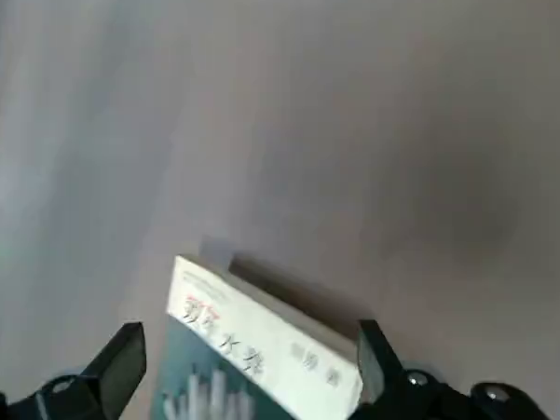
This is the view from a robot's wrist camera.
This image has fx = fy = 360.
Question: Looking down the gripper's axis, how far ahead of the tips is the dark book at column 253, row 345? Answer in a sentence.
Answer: Measured along the approach axis, the fingertips are short of the dark book at column 253, row 345 by 69 mm.

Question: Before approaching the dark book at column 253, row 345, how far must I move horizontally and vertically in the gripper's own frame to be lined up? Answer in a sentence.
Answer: Aligning the claw with the dark book at column 253, row 345 in the gripper's frame takes 5 mm left and 48 mm down.

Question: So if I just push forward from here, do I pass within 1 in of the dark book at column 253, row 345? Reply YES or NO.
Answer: NO.

